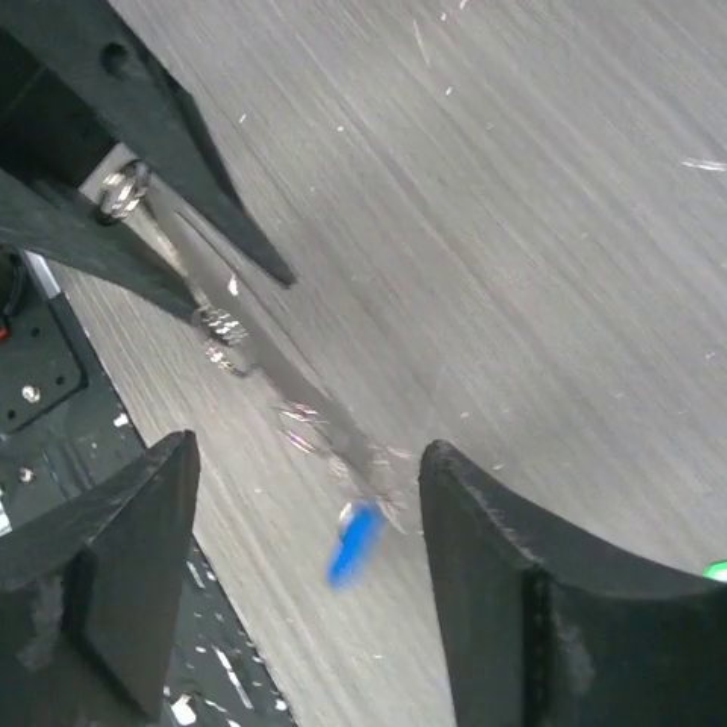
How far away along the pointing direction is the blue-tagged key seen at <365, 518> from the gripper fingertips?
Around 3.7 inches to go.
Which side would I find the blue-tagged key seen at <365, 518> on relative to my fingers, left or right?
Right, that's it.
